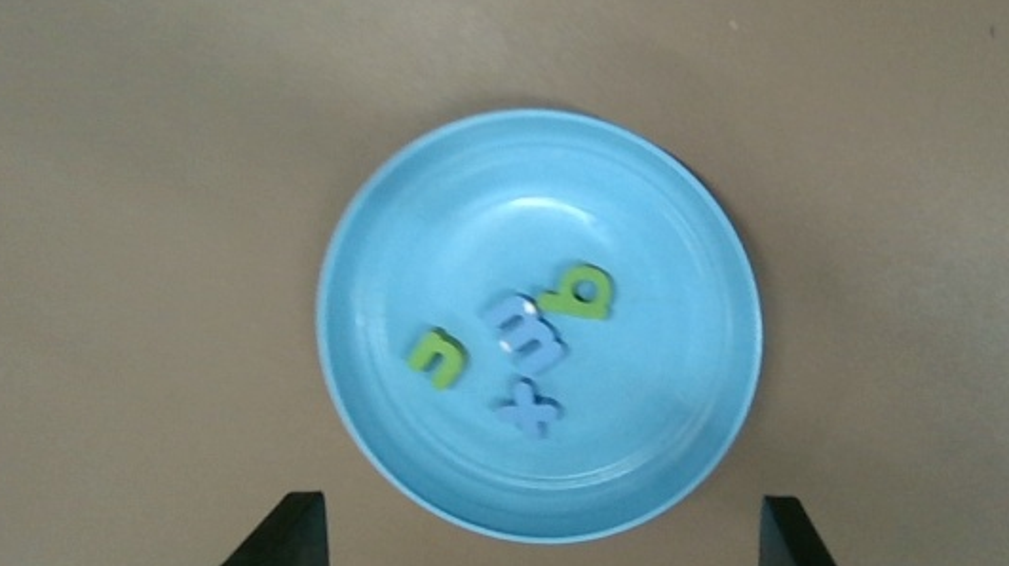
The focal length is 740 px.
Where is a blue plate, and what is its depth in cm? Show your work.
Location: (538, 312)
Endpoints: (318, 326), (761, 326)
Span in pixels = 761 − 318 = 443 px
True span ≈ 19.7 cm
Distance from the camera = focal length × true span ÷ span in pixels = 740 × 19.7 ÷ 443 = 32.9 cm
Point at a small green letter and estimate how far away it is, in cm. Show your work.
Location: (437, 350)
Endpoints: (420, 342), (458, 374)
Span in pixels = √((458 − 420)² + (374 − 342)²) = 50 px
True span ≈ 2.3 cm
Distance from the camera = focal length × true span ÷ span in pixels = 740 × 2.3 ÷ 50 = 34.0 cm
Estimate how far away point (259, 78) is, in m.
0.341
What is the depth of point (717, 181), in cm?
33.1
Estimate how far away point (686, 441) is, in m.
0.339
